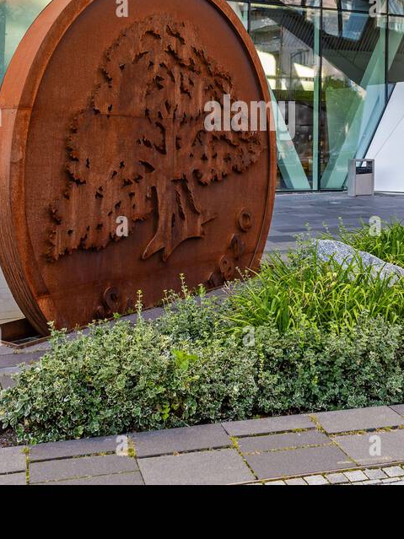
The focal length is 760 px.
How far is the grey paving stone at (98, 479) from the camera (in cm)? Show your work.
Endpoints: (63, 481), (143, 481)
Actual size: about 38.1 cm
Apparent size = 143 - 63 = 80 px
Depth = focal length * actual size / apparent size = 760 * 38.1 / 80 = 361.9 cm
